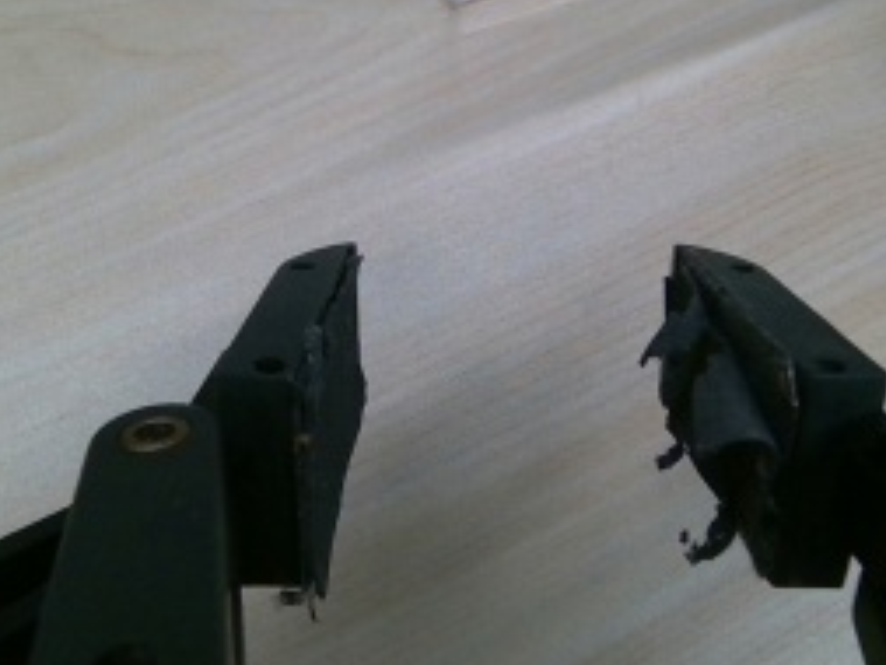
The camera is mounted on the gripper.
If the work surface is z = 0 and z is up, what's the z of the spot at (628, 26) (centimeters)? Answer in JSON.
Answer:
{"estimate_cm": 0}
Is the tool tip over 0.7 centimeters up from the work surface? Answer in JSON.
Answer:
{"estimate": true}
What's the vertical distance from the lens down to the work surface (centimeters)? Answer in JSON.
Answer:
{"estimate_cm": 12}
